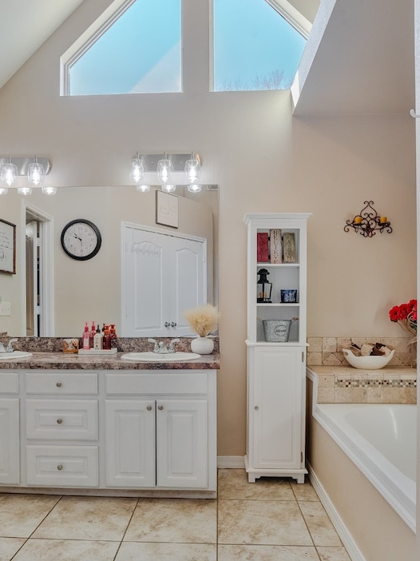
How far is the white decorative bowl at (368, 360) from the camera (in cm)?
287.3
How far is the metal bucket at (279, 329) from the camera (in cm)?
292.2
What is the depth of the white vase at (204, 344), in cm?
298.0
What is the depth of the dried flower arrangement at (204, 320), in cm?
301.6
